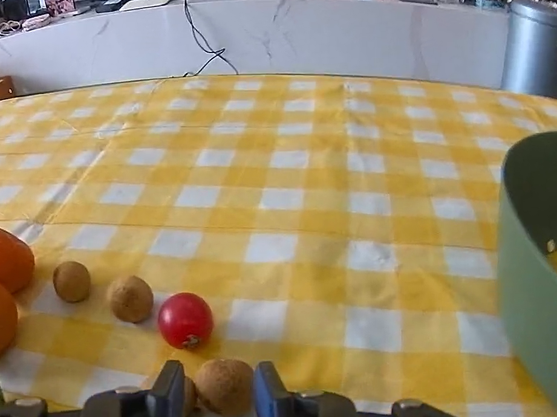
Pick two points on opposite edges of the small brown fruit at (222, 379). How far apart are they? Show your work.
Real size ≈ 2.6 cm
Edges: (222, 358), (222, 416)
Apparent size = 416 - 358 = 58 px
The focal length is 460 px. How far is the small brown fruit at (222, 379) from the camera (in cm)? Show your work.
Distance = focal length · real size / apparent size = 460 · 2.6 / 58 = 20.6 cm
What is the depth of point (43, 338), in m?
0.250
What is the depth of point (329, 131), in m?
0.394
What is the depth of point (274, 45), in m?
1.551
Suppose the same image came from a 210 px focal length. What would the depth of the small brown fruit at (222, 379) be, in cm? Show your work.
Distance = focal length · real size / apparent size = 210 · 2.6 / 58 = 9.4 cm
